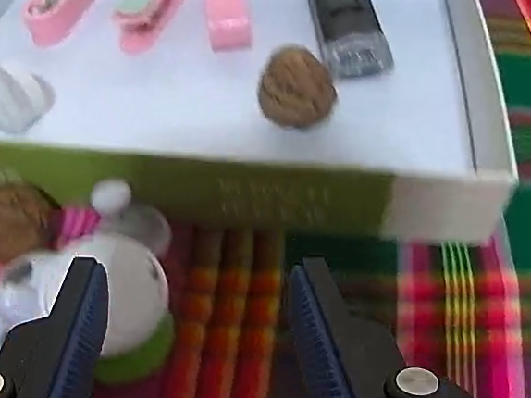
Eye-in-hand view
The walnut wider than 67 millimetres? No.
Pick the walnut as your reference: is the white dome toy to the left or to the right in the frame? left
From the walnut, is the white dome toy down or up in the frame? down
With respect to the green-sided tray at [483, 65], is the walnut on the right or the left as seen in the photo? left
